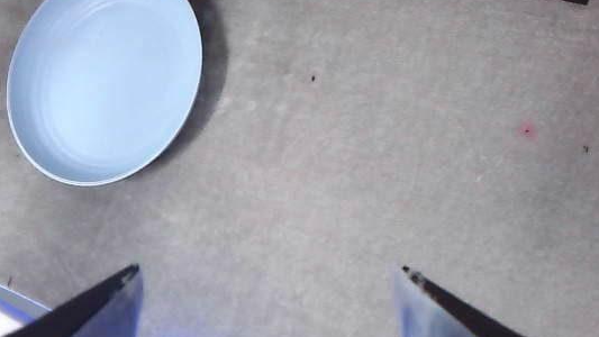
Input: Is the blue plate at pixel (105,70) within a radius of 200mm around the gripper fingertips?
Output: No
